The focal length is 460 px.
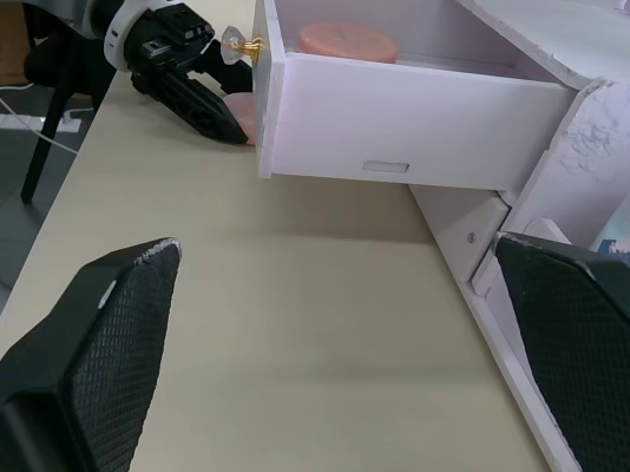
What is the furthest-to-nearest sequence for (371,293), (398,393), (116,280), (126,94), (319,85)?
(126,94) > (371,293) > (398,393) > (319,85) > (116,280)

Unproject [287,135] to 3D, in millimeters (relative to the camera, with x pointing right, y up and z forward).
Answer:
(-10, 38, 172)

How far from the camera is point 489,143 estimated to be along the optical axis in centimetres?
18.7

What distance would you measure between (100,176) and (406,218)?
7.25 inches

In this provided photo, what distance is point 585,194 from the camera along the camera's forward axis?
19.6cm

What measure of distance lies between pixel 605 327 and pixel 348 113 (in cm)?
12.1

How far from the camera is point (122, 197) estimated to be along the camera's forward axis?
250 mm

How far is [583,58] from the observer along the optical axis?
0.189 m

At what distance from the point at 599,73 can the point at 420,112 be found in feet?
0.229

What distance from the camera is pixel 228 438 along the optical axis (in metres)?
0.165

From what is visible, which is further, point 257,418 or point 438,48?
point 438,48

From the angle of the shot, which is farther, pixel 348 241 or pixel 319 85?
pixel 348 241

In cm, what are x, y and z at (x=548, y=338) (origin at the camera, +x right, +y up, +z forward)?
(4.1, -1.8, 8.4)

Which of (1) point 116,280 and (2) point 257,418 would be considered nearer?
(1) point 116,280

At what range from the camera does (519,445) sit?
18.9 cm

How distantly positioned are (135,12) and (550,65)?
24.6 cm

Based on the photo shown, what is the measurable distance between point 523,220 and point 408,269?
72mm

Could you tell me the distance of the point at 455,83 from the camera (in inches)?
6.64

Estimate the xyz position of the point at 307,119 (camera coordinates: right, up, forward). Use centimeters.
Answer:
(-0.3, 4.3, 17.0)

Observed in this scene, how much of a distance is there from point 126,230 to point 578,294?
208 mm

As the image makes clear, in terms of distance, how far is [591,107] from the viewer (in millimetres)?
169

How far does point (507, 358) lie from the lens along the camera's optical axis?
0.202 meters

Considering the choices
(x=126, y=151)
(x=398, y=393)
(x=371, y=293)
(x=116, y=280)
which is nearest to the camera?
(x=116, y=280)
